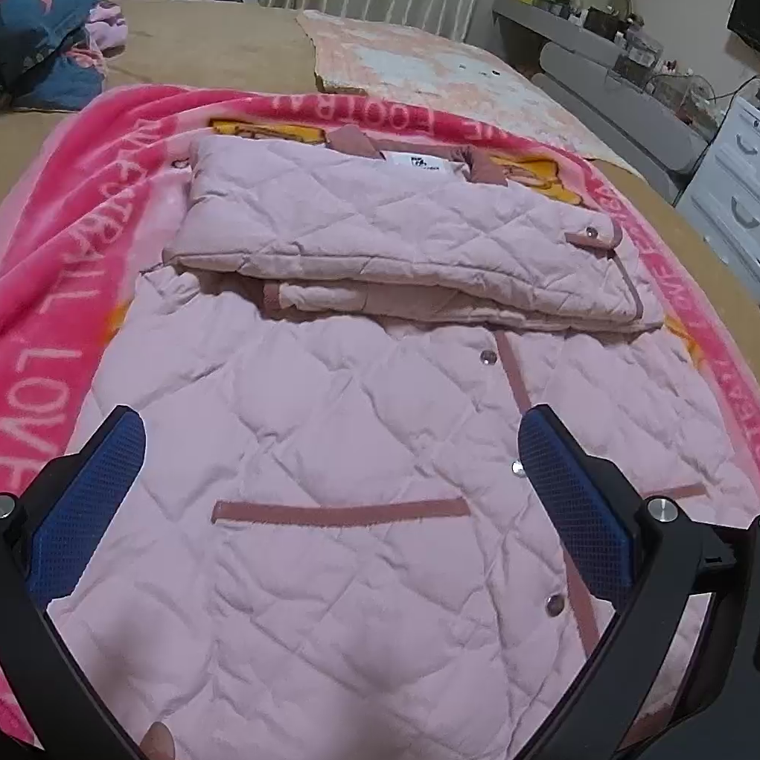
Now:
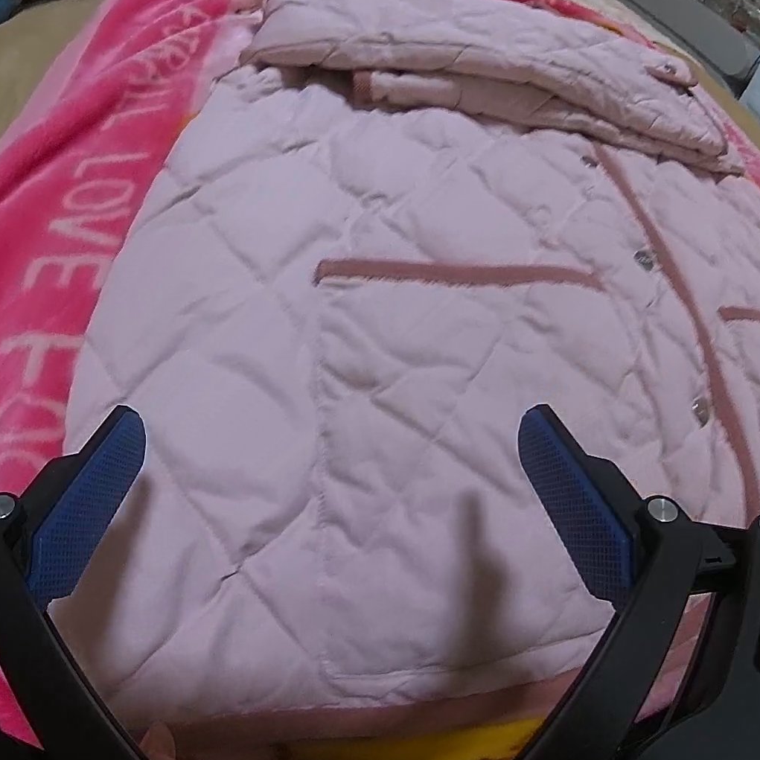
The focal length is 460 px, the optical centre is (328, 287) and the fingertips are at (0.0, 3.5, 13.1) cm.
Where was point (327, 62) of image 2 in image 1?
[240, 271]
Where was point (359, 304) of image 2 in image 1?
[244, 546]
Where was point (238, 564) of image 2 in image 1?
[160, 719]
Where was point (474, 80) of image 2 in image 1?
[379, 287]
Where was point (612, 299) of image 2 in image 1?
[475, 521]
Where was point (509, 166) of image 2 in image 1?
[399, 388]
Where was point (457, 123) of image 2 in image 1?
[359, 333]
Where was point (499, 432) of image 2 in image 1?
[345, 650]
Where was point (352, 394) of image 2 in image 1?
[237, 614]
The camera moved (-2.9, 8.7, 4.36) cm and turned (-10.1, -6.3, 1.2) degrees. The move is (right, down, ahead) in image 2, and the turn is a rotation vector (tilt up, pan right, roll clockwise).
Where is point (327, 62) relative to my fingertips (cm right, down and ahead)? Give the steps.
In image 1: (240, 271)
Lens distortion: too large to triangulate
Estimated depth ≈ 29.5 cm
Right of the camera ≈ -0.1 cm
Down from the camera ≈ -15.8 cm
Offset = (right, down, depth) − fingertips = (-0.1, -15.8, 29.5) − (0.0, 3.5, 13.1) = (-0.1, -19.3, 16.4) cm
Between the fingers? no
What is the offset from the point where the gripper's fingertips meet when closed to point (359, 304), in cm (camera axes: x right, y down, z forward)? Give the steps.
In image 1: (244, 546)
Lens distortion: too large to triangulate
Estimated depth ≈ 18.3 cm
Right of the camera = (x − centre x) × depth / focal length = (359 − 328) × 18.3 / 460 = 1.2 cm
Down from the camera = (y − centre y) × depth / focal length = (304 − 287) × 18.3 / 460 = 0.7 cm
Offset = (right, down, depth) − fingertips = (1.2, 0.7, 18.3) − (0.0, 3.5, 13.1) = (1.2, -2.8, 5.2) cm
Between the fingers? no
